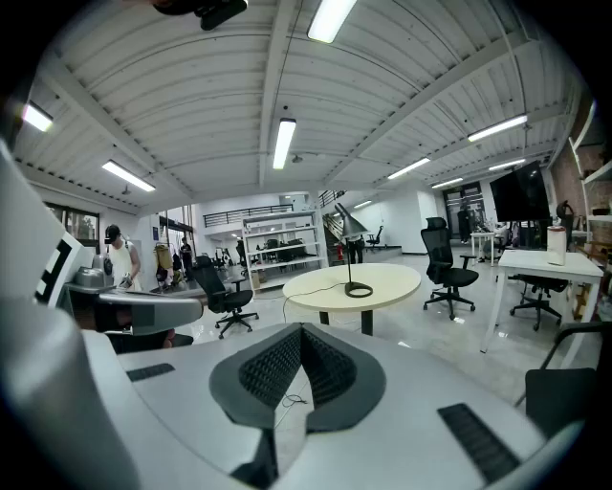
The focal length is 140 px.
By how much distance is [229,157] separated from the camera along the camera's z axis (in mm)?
2411

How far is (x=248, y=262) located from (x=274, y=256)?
3.711ft

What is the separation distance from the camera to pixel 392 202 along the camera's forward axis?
5.230 meters

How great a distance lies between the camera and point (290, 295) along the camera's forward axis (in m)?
0.920

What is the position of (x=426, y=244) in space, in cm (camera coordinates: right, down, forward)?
(159.4, -7.2, 155.3)

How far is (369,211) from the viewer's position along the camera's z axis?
248.73 inches

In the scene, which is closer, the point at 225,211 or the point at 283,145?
the point at 283,145

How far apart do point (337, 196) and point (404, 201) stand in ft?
9.715

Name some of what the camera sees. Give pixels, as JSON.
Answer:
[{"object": "lamp", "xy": [345, 221]}]

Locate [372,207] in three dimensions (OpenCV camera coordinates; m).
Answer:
(3.134, -1.960, 6.143)

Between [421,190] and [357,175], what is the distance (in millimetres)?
2783

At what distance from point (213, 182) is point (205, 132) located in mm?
1835

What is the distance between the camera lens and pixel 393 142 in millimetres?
2433

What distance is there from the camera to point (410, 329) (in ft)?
4.348

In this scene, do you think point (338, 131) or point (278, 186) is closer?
point (338, 131)

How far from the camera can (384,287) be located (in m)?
0.787

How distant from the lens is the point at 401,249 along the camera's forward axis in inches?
211.00

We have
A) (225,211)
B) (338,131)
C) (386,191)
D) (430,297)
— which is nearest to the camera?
(430,297)
